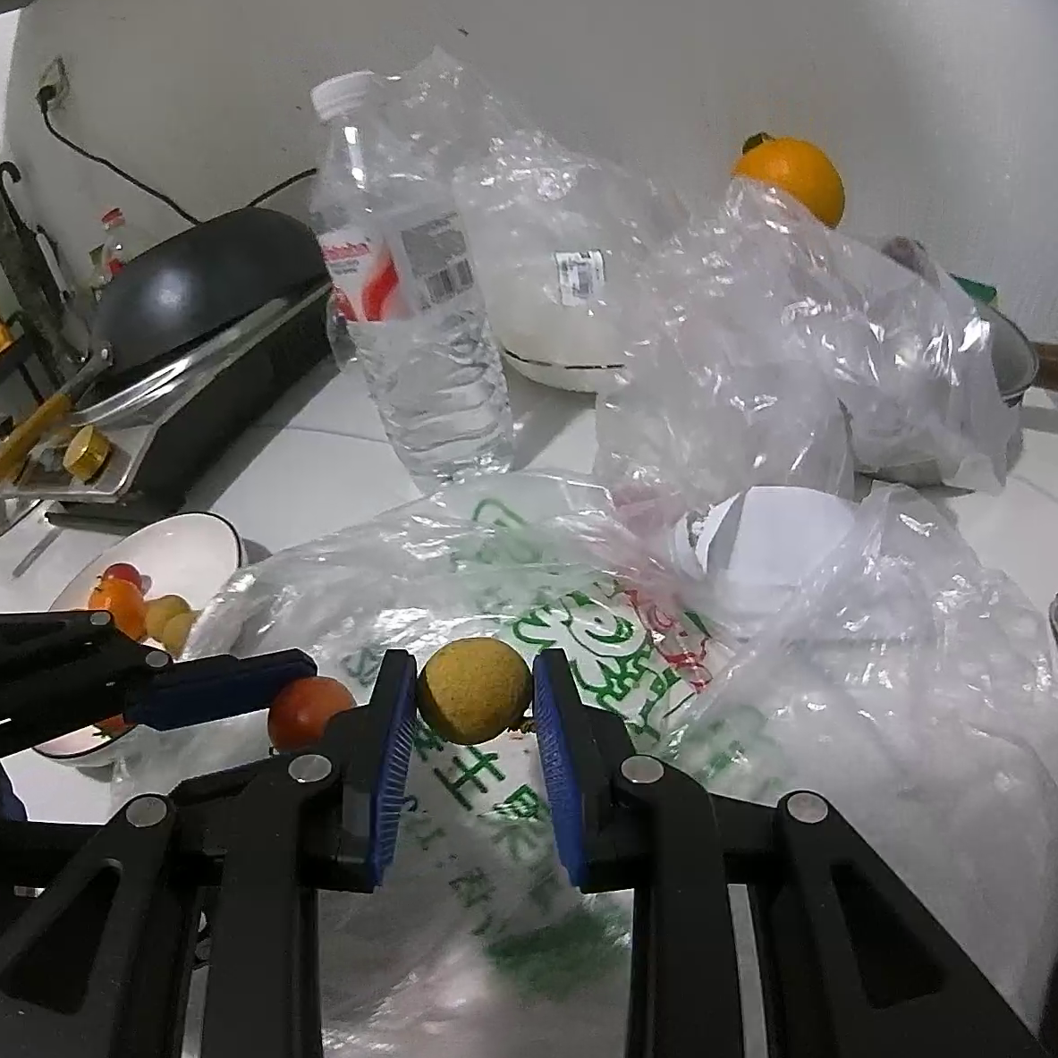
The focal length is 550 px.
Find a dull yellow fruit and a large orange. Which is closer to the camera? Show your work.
Dull yellow fruit: pixel (475, 691), depth ≈ 11.3 cm
Large orange: pixel (790, 175), depth ≈ 30.2 cm
Comparison: 11.3 < 30.2
Closer: dull yellow fruit
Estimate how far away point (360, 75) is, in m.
0.182
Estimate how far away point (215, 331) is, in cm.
43.9
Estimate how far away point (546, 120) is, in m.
0.435
